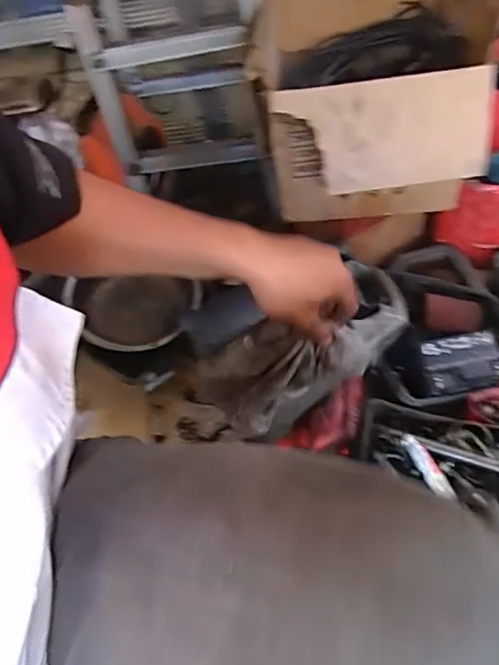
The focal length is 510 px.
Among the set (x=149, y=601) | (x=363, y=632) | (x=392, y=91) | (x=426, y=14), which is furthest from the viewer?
(x=426, y=14)

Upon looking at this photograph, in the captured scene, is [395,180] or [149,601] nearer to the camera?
[149,601]

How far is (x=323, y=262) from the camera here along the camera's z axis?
0.456 metres

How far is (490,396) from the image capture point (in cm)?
73.2

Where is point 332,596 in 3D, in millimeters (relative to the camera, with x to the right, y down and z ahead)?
(36, 105, 222)

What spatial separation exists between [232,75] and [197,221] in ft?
2.546

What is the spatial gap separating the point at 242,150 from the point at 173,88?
0.979 ft

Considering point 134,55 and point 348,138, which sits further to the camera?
point 134,55

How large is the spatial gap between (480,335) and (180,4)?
0.937m

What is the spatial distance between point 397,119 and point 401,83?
0.132 feet

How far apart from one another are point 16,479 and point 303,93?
481mm

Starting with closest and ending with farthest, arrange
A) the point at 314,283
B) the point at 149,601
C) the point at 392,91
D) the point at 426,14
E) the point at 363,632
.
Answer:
the point at 363,632, the point at 149,601, the point at 314,283, the point at 392,91, the point at 426,14

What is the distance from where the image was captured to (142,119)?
105.2cm

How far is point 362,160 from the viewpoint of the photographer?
60.3cm

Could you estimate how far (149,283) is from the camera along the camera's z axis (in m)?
0.970

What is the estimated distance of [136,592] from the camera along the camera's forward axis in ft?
0.948

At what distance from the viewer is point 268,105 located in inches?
22.74

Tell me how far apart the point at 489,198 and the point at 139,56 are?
60.5cm

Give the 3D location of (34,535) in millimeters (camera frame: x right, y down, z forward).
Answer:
(-104, 98, 286)

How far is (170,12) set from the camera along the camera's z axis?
3.542ft

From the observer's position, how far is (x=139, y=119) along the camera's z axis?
103.6cm

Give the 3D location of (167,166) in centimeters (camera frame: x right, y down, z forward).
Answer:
(-14.6, -31.3, 94.0)

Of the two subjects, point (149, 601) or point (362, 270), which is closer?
point (149, 601)
